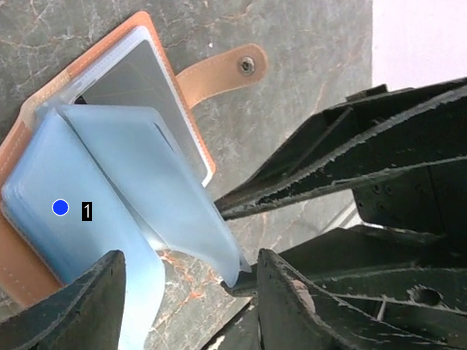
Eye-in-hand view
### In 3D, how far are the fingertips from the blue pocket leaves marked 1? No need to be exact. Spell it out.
forty-eight millimetres

